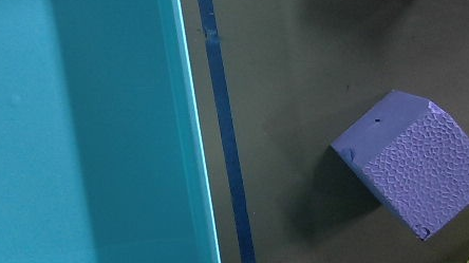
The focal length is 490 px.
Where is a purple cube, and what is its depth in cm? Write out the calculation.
Location: (407, 149)
Opposite edges: (376, 195), (457, 123)
Apparent span = √((457 − 376)² + (195 − 123)²) = 108 px
Actual span ≈ 6.3 cm
Distance = focal length × actual span ÷ apparent span = 490 × 6.3 ÷ 108 = 28.6 cm
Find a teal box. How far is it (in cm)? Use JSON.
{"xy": [19, 171], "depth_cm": 34.6}
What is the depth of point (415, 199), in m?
0.293
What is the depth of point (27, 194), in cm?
34.8
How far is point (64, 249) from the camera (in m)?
0.351
